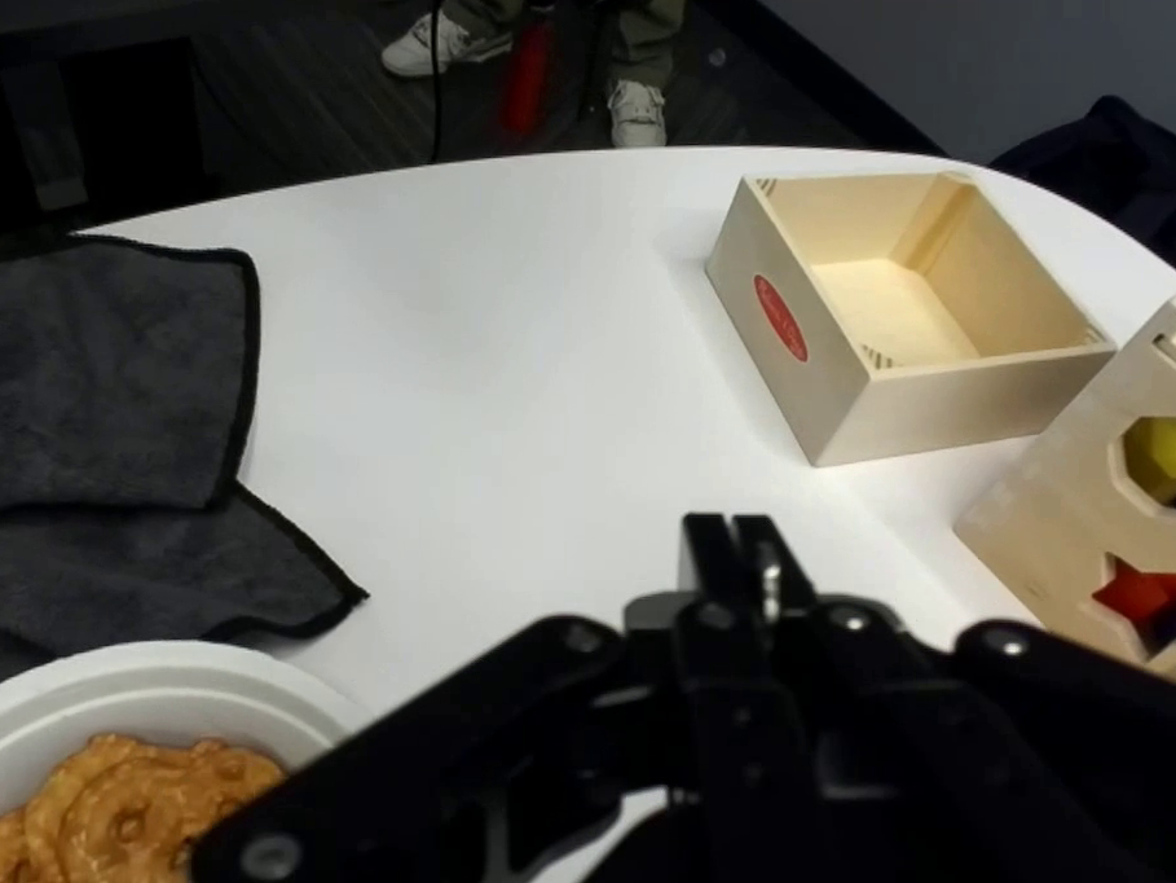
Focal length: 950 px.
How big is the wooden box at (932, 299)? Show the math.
Real size: about 14.9 cm
Edges: (737, 329), (1055, 281)
Size in the image = sqrt((1055 - 737)^2 + (329 - 281)^2) = 322 px
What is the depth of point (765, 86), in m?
2.04
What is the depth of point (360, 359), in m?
0.42
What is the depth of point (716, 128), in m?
1.91
